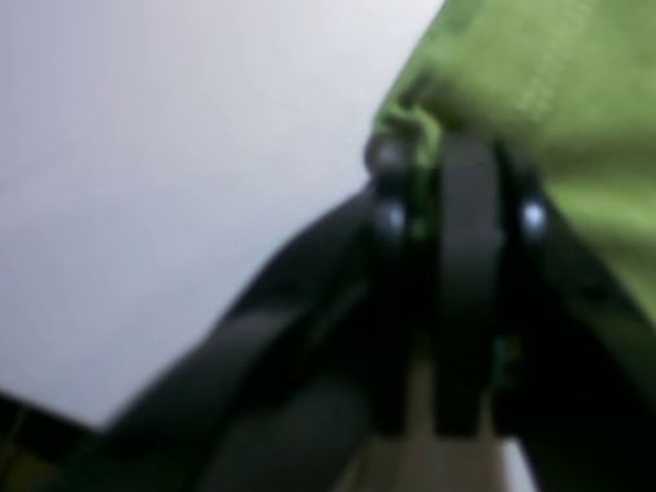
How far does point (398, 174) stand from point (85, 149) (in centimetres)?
6.2

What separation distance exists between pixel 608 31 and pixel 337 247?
0.250 feet

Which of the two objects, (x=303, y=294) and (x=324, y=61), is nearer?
(x=303, y=294)

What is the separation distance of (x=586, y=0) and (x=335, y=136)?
0.181ft

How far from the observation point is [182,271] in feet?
0.434

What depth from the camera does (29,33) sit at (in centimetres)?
13.6

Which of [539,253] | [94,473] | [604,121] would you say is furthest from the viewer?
[604,121]

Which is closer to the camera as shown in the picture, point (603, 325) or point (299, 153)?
point (603, 325)

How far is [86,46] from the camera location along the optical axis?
136 mm

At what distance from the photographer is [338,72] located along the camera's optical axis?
13.3cm

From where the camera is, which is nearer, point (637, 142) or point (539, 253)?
point (539, 253)

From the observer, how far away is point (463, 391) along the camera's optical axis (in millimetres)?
103

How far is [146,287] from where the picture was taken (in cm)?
13.3

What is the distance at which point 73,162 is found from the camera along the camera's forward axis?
13.5 cm

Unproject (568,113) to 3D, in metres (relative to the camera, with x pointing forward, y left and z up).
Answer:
(0.127, -0.045, 0.025)

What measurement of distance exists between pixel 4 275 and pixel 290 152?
0.178 feet

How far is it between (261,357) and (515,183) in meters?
0.048

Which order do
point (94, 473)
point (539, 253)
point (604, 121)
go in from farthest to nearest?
point (604, 121) → point (539, 253) → point (94, 473)

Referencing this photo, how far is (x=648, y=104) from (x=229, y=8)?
0.267ft

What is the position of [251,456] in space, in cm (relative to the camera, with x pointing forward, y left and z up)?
(7.1, 0.7, -2.0)

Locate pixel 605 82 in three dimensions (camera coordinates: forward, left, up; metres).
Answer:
(0.128, -0.053, 0.031)

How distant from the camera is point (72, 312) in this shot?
132mm

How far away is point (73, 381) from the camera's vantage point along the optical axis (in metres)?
0.130
